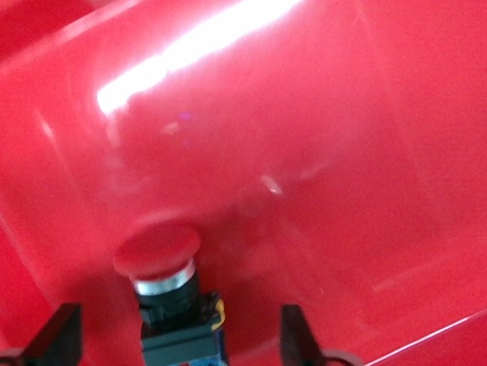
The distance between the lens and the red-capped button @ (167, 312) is 6.6 inches.
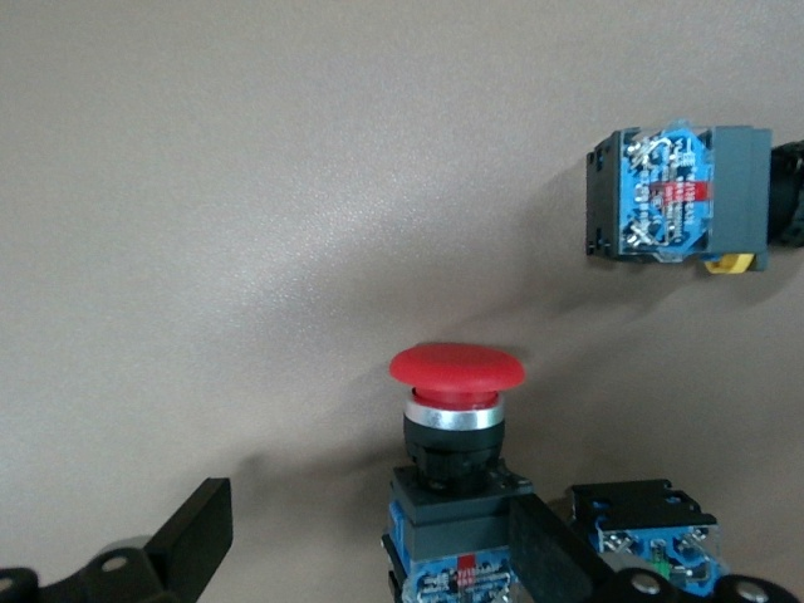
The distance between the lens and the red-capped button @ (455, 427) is 5.2 inches.
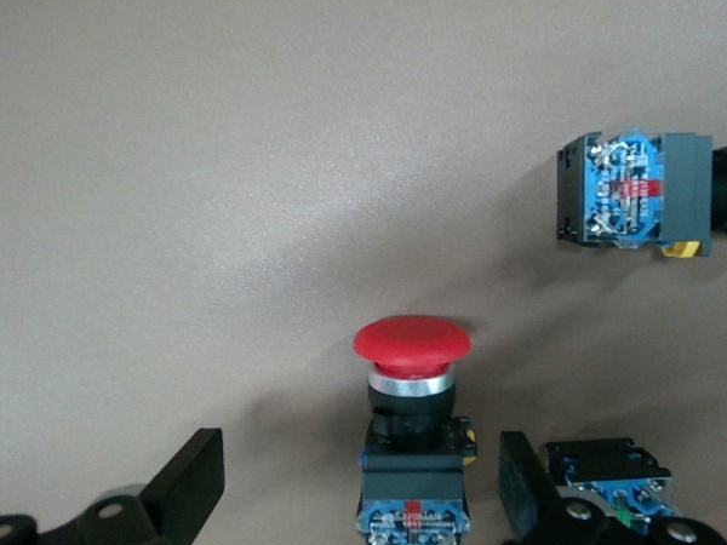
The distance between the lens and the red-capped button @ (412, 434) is 5.9 inches.
